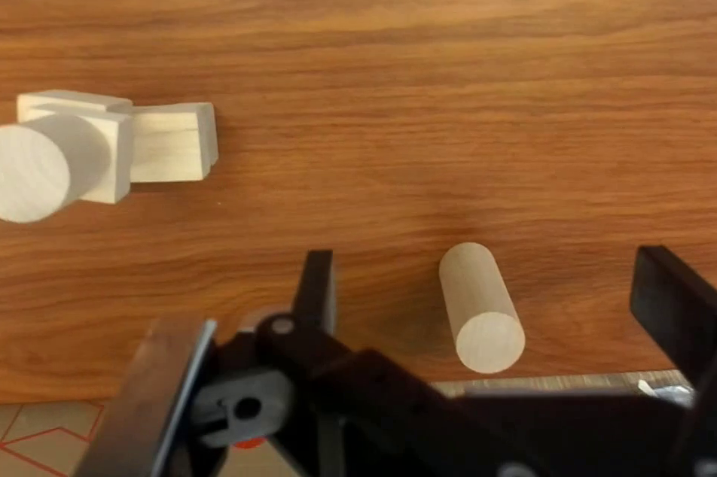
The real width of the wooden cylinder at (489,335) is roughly 30 millimetres.
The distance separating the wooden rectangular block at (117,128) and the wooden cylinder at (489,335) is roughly 172 millimetres.
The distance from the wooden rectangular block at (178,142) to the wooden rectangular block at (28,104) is 54 millimetres.
